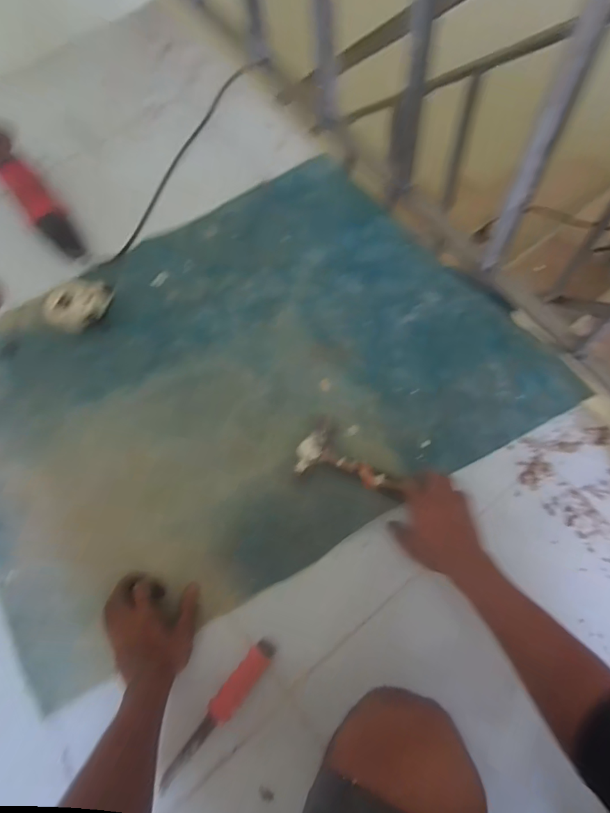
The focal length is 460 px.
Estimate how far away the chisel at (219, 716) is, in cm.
59.7
